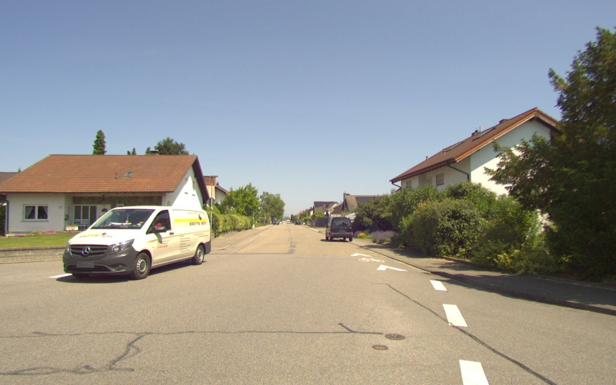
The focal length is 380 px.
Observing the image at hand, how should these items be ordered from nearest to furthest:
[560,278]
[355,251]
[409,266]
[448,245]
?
1. [560,278]
2. [409,266]
3. [448,245]
4. [355,251]

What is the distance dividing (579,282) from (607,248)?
115 centimetres

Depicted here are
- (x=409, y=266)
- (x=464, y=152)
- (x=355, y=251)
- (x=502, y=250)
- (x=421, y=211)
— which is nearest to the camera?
(x=502, y=250)

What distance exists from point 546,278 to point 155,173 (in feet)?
100

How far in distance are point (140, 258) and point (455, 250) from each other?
12.2m

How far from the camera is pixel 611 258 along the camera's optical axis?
9.10m

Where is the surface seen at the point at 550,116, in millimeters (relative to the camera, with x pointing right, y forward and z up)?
(15248, 25147, 4655)

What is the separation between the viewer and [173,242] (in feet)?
34.3

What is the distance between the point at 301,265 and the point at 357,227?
23.8m

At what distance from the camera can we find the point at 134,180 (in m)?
31.6

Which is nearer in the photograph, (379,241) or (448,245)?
(448,245)

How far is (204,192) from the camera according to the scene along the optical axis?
42462 millimetres

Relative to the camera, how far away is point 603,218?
396 inches

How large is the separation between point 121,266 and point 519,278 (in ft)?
32.2

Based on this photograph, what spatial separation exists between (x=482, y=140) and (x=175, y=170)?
80.6 feet

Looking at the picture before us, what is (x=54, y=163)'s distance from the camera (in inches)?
1367

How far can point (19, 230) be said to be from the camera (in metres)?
29.3

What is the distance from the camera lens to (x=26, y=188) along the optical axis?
29.3m

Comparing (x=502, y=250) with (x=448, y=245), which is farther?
(x=448, y=245)

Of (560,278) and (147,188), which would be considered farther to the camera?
(147,188)

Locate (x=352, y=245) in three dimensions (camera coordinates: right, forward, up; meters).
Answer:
(2.86, 25.03, -3.38)

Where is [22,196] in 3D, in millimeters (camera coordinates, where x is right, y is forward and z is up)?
(-23050, 29506, -337)

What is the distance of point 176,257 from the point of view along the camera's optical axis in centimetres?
1069
